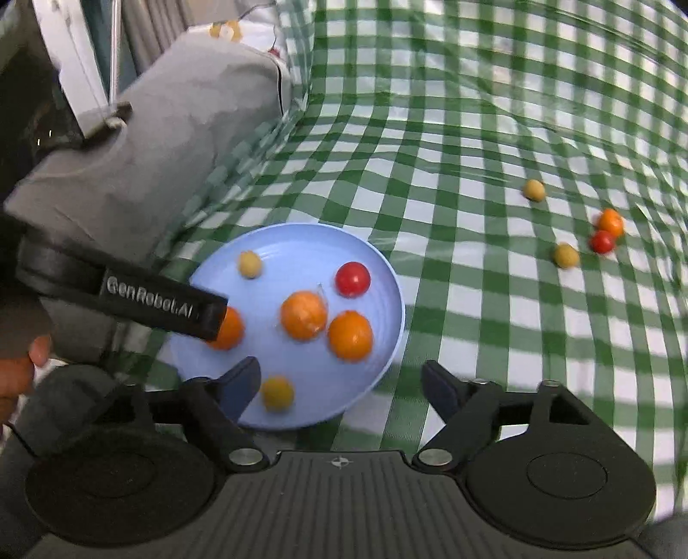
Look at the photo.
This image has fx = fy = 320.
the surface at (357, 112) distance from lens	49.4 cm
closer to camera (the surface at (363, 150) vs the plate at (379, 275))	The plate at (379, 275)
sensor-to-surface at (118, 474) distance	4.2 cm
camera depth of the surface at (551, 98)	40.1 cm
